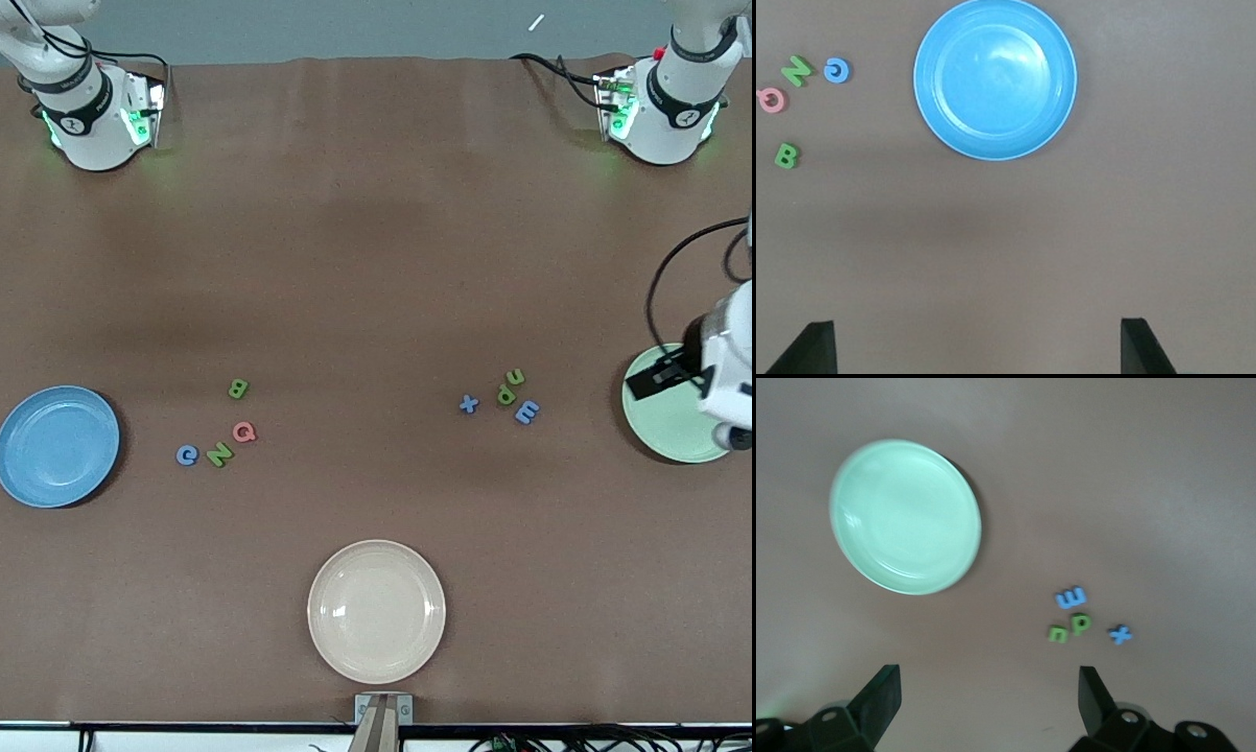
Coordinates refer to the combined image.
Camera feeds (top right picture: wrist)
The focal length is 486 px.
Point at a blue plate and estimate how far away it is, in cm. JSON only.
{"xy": [995, 76], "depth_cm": 60.5}
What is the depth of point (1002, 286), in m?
0.649
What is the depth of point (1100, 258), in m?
0.636
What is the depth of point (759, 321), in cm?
67.3
